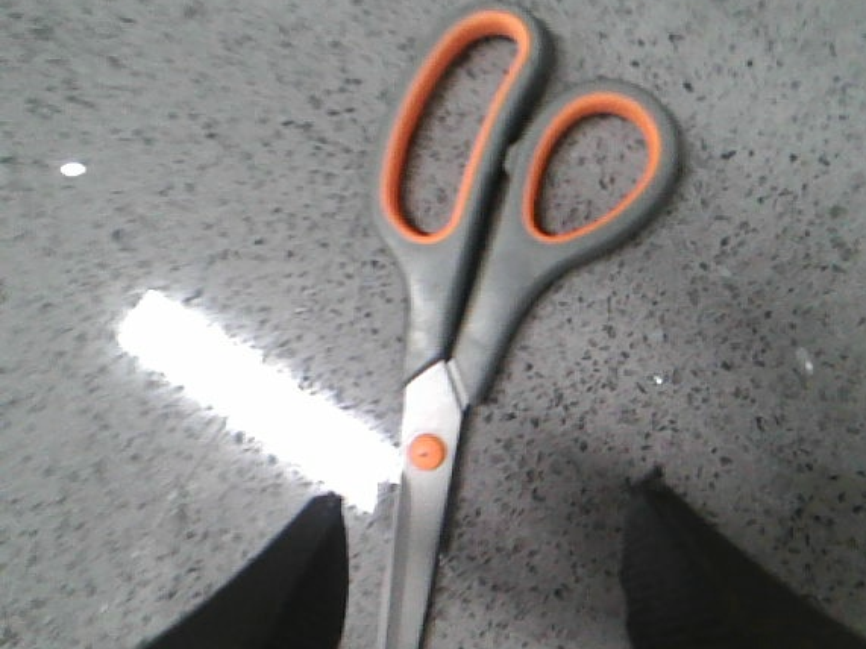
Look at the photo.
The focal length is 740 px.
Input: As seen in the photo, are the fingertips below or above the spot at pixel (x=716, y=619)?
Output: Above
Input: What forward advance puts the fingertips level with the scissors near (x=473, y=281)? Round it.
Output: 9 centimetres
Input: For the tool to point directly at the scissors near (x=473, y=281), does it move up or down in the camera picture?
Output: Up
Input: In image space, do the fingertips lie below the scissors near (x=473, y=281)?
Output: Yes
